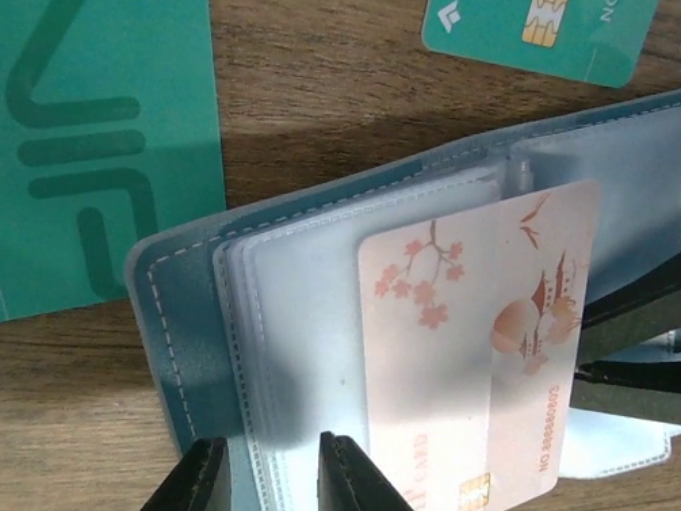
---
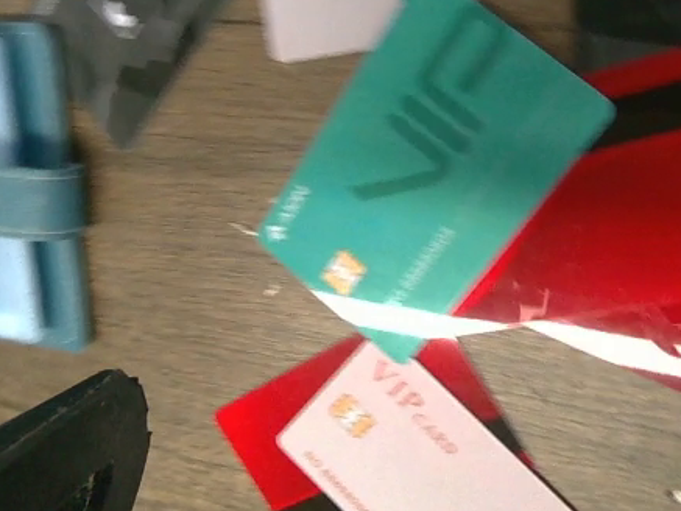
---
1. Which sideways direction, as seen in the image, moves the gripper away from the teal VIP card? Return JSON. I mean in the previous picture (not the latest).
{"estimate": "right"}
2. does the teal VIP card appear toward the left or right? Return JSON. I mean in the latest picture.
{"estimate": "right"}
